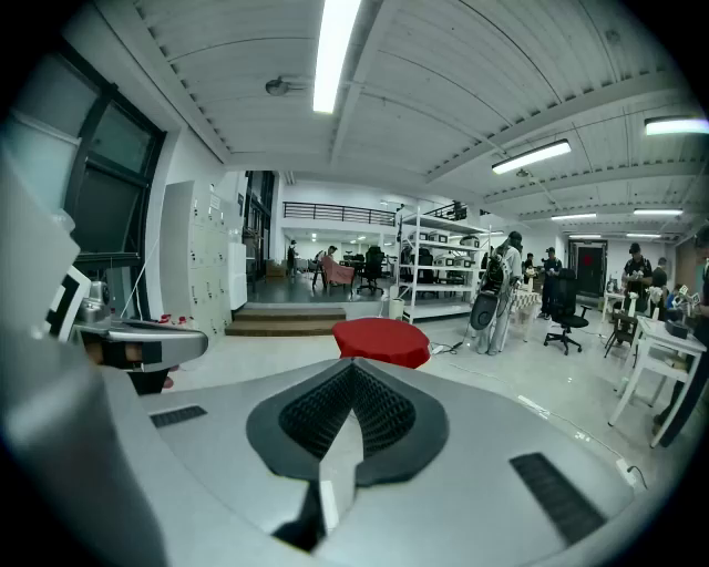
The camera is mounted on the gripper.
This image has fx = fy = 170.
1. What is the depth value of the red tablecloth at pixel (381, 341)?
approximately 2.6 feet
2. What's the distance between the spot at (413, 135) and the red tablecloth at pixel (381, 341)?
approximately 8.5 feet
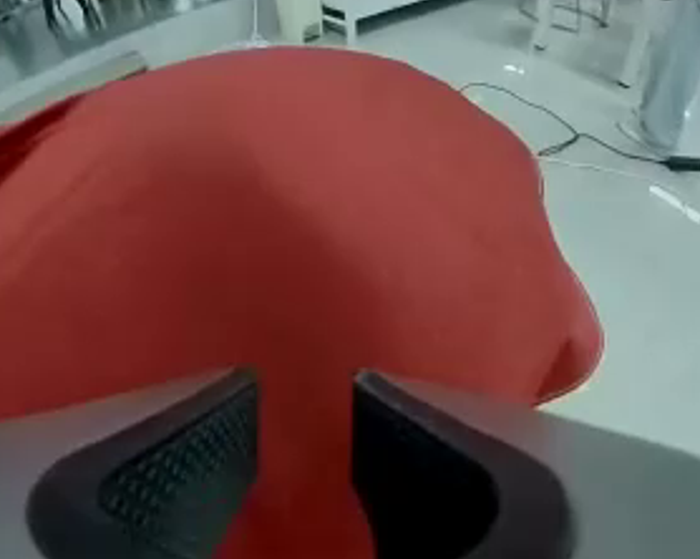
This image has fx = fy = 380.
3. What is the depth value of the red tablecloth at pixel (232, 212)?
approximately 0.7 feet
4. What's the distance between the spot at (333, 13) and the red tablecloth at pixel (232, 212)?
approximately 6.9 feet
